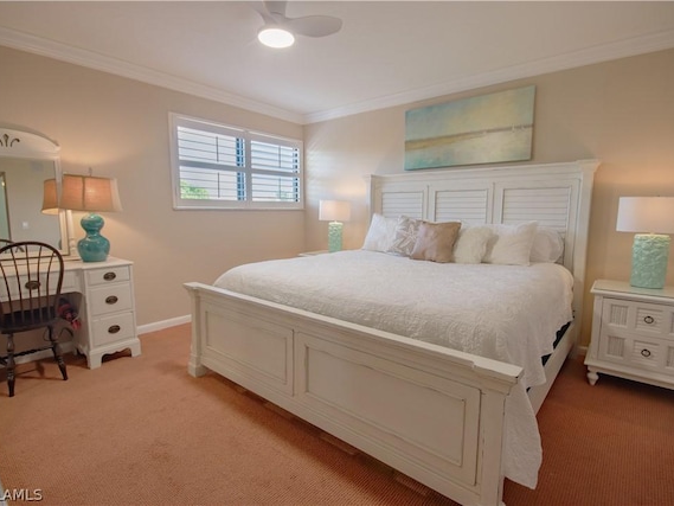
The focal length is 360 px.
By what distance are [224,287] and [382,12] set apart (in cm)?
206

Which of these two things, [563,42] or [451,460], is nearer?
[451,460]

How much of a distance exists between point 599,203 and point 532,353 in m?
1.96

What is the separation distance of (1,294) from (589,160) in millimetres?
4220

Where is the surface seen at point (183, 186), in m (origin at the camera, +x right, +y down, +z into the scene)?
(-1.57, -0.68, 3.68)

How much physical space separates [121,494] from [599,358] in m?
2.89

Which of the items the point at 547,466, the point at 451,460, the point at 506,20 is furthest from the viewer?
the point at 506,20

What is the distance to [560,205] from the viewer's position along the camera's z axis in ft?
9.74

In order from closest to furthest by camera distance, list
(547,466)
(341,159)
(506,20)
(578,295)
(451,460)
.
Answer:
(451,460)
(547,466)
(506,20)
(578,295)
(341,159)

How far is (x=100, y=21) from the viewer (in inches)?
95.6

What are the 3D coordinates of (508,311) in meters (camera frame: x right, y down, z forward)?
(0.75, 0.25, 1.56)

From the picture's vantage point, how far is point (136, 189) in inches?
130

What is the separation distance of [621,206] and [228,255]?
358 centimetres

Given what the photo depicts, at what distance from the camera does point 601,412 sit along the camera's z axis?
7.08 feet

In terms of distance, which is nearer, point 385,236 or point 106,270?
point 106,270

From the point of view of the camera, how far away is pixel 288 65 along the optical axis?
10.2 ft

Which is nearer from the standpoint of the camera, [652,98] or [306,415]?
[306,415]

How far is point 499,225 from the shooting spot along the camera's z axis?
295cm

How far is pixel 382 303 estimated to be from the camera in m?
1.72

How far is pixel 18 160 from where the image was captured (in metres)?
2.68

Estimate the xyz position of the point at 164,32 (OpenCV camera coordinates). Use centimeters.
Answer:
(-122, -156, 256)

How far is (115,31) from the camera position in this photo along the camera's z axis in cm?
256

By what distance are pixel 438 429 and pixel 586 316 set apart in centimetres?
226
